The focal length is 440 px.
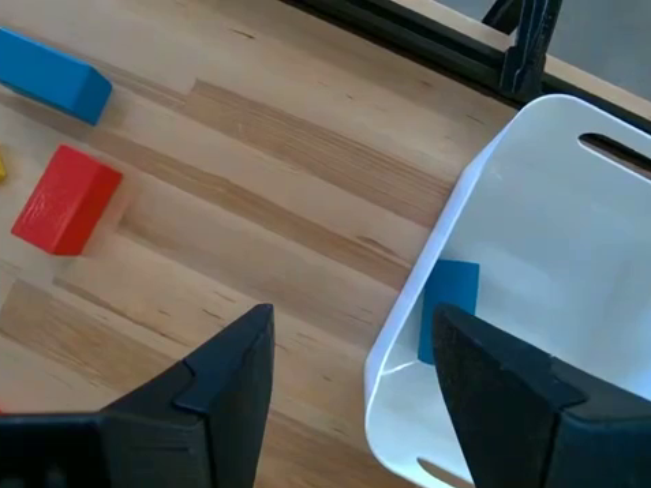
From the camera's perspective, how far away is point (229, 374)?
70 mm

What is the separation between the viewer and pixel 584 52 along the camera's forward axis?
116.3 cm

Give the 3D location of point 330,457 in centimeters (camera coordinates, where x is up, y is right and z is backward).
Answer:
(-13.7, 0.3, -28.2)

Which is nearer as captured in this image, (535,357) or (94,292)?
(535,357)

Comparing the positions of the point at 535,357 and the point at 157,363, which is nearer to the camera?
the point at 535,357

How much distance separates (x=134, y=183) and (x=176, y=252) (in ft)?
0.176

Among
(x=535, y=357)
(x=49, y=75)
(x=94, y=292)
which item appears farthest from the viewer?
(x=94, y=292)

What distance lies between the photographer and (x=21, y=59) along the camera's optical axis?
0.254 m

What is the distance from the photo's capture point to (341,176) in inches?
11.46

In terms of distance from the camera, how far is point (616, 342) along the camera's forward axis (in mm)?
278

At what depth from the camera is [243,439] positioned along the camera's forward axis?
0.251 feet

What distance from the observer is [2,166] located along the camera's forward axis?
279 mm

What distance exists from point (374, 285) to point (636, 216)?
0.168 m

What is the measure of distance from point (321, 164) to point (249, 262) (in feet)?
0.262

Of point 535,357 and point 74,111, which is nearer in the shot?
point 535,357

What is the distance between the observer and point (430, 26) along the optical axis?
0.289m

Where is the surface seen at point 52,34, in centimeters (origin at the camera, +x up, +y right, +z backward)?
(13.9, -18.2, -28.7)

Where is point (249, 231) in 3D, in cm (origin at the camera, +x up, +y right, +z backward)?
(0.8, -5.0, -28.7)

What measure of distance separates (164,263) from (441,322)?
0.227m

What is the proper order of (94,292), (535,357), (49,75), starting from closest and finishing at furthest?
(535,357) < (49,75) < (94,292)

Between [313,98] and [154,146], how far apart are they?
0.109m

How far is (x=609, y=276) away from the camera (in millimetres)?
291

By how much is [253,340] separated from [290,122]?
23.1 cm
